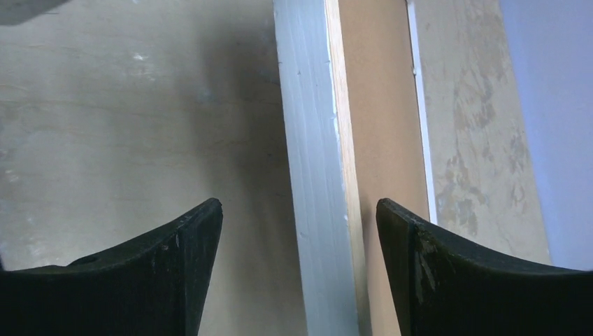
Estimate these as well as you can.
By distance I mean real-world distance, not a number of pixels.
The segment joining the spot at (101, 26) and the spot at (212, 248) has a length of 24.6 centimeters.
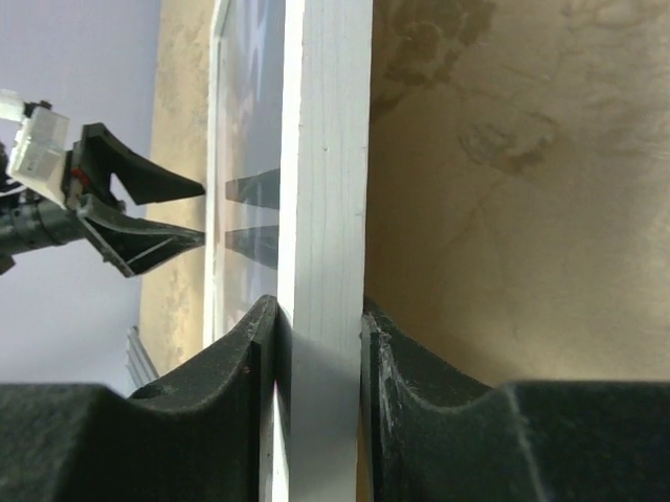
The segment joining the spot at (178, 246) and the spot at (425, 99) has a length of 28.3 centimeters.
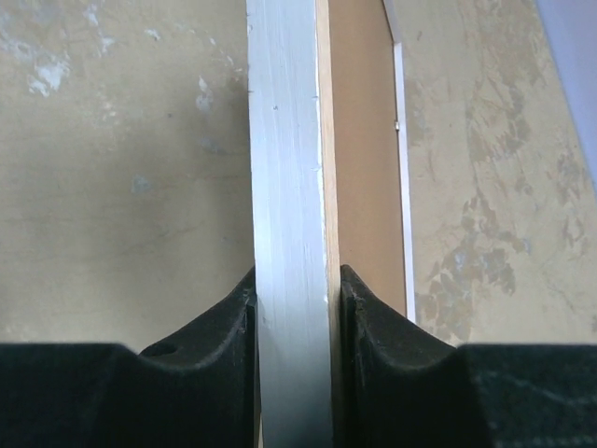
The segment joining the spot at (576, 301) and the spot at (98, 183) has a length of 56.7 centimeters.
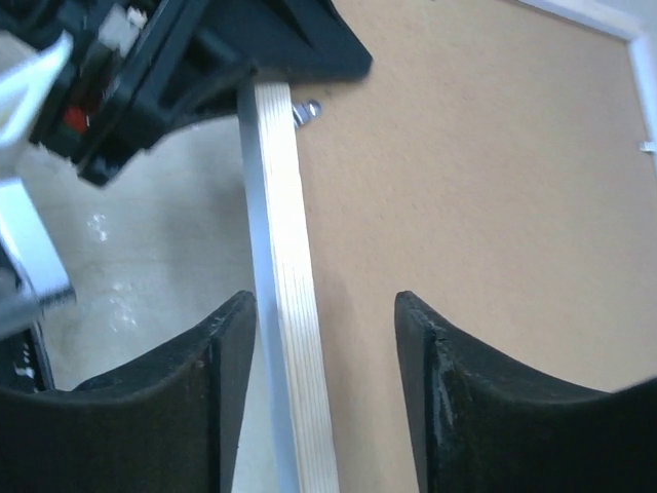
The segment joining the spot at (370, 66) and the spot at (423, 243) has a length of 8.4 centimeters.
